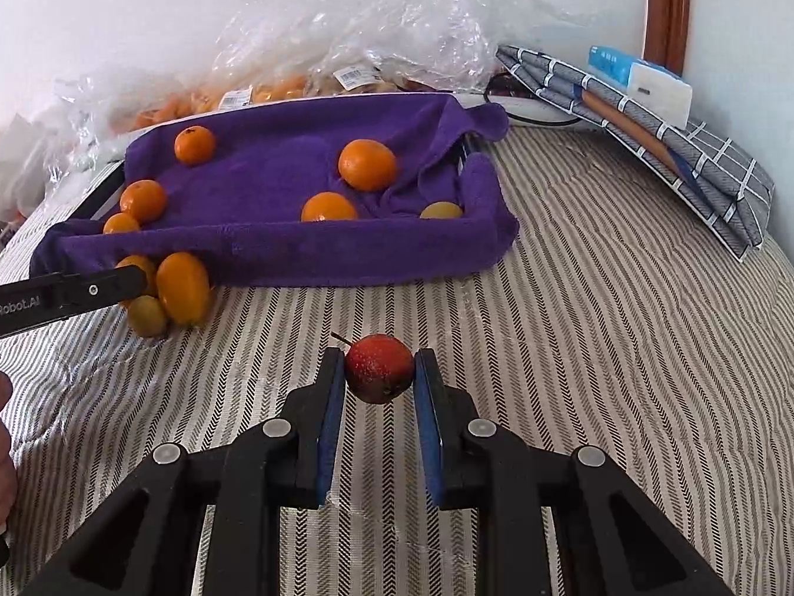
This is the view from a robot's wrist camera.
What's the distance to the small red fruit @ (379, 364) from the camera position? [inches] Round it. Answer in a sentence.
The distance between the lens and the small red fruit @ (379, 364) is 4 inches.
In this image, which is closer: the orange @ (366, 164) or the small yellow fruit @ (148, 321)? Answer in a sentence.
In the comparison between the orange @ (366, 164) and the small yellow fruit @ (148, 321), the closer to the camera is the small yellow fruit.
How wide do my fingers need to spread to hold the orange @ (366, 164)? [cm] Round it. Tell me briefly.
The orange @ (366, 164) has a width of 4 centimetres.
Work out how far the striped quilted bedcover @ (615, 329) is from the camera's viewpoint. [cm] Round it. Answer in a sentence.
The striped quilted bedcover @ (615, 329) is at a depth of 16 centimetres.
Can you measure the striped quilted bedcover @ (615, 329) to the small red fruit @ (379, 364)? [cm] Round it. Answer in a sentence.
A straight line from the striped quilted bedcover @ (615, 329) to the small red fruit @ (379, 364) would be 13 centimetres long.
